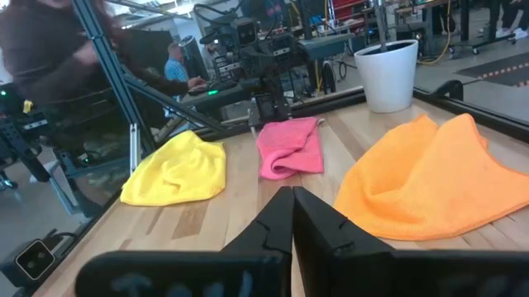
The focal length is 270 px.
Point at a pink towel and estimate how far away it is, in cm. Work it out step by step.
Location: (287, 139)
Opposite edges: (259, 152), (319, 145)
Span in pixels = √((319 - 259)² + (152 - 145)²) = 60 px
True span ≈ 12.4 cm
Depth = focal length × true span / span in pixels = 270 × 12.4 / 60 = 55.8 cm
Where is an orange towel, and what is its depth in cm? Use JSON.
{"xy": [428, 188], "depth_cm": 30.0}
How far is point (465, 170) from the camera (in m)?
0.321
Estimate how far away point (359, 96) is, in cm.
73.7
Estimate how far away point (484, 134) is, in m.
0.428
